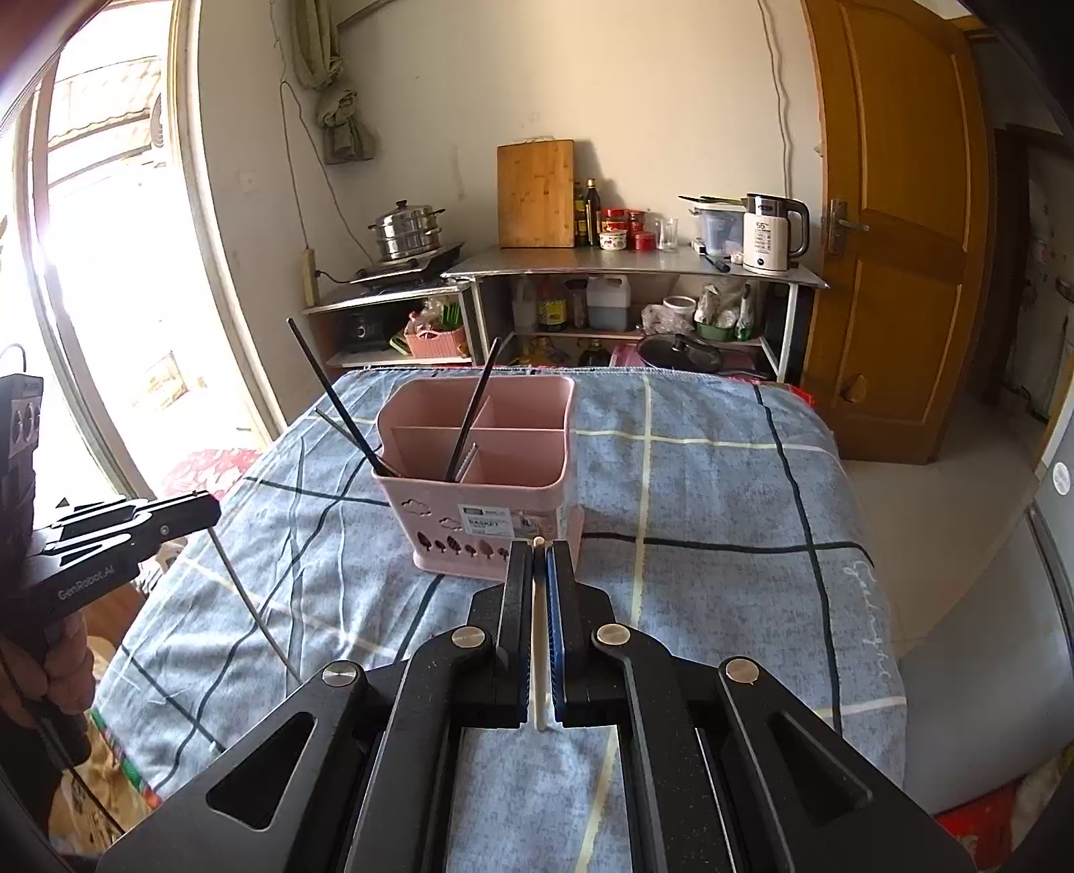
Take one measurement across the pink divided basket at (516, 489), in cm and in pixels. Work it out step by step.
Real span ≈ 17.0 cm
Edge pixels: (473, 377), (482, 578)
Span in the image = √((482 - 473)² + (578 - 377)²) = 201 px
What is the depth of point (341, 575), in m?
0.35
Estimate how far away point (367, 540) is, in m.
0.39
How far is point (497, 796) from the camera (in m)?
0.19
